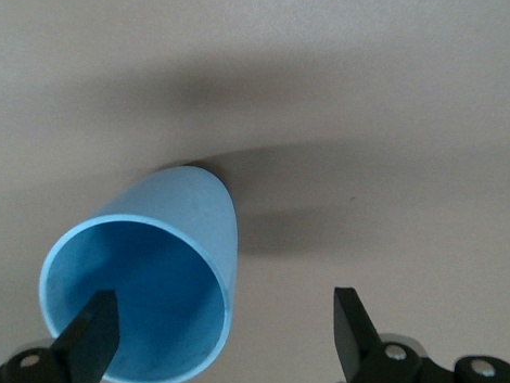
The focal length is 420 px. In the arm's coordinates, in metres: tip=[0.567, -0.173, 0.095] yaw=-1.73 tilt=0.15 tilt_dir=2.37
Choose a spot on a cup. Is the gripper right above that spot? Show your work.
Cup: pixel (160, 244)
Going straight down, the gripper lands at: (226, 297)
Gap right in the image ≈ -0.056 m
Gap up in the image ≈ -0.024 m (as if seen from straight overhead; perspective puts the point's pixel above the landing spot)
Image right, in the arm's axes = (cos(yaw), sin(yaw)) = (cos(-1.73), sin(-1.73)) = (-0.159, -0.987)
Image up, in the arm's axes = (-sin(yaw), cos(yaw)) = (0.987, -0.159)
Move = gap right * image right + gap up * image up = -0.056 * (-0.159, -0.987) + (-0.024) * (0.987, -0.159) = (-0.015, 0.059) m
New position = tip + move = (0.567, -0.173) + (-0.015, 0.059) = (0.552, -0.114) m
Distance to move = sqrt((-0.015)^2 + 0.059^2) = 0.061 m
Lined up (within 0.02 m)? 0.061 >= 0.02, so no
